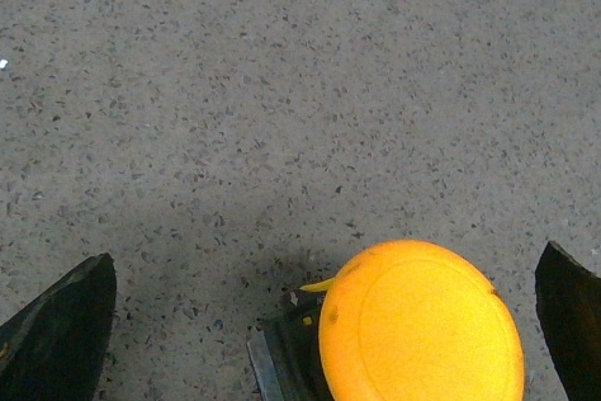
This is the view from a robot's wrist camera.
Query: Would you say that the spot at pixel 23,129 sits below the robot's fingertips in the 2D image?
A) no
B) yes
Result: A) no
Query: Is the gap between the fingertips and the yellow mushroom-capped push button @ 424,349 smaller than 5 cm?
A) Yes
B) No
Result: A) Yes
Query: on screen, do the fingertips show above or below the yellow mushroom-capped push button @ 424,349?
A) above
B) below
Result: A) above
